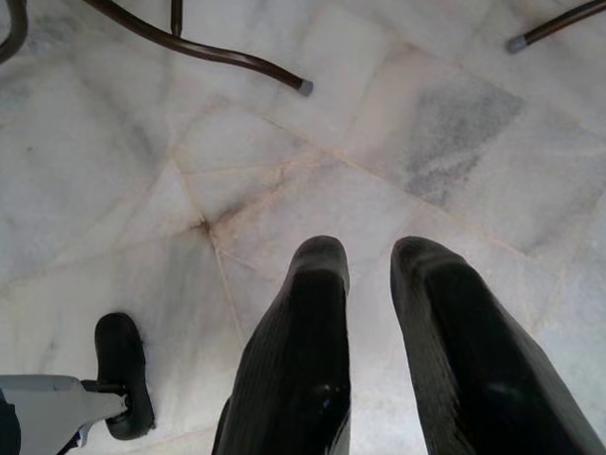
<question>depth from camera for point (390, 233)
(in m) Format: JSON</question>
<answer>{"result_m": 0.680}</answer>
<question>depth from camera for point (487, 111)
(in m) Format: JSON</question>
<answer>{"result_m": 0.706}</answer>
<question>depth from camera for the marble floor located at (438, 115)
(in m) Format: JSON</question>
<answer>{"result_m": 0.710}</answer>
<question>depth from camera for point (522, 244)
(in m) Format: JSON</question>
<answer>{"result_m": 0.667}</answer>
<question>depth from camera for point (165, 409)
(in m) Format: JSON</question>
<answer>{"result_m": 0.648}</answer>
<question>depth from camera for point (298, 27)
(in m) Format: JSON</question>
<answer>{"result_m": 0.755}</answer>
